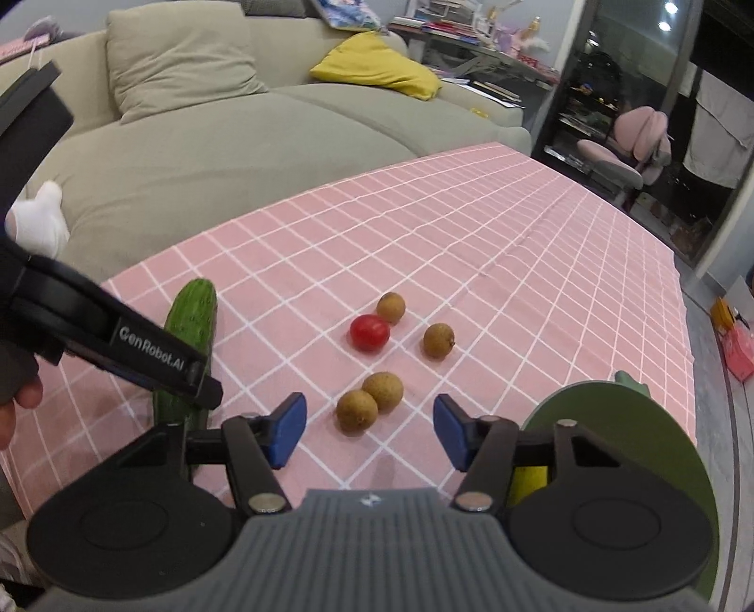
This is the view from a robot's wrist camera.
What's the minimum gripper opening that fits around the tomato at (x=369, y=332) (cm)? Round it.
3 centimetres.
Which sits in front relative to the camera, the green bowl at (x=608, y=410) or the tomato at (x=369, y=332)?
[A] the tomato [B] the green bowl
B
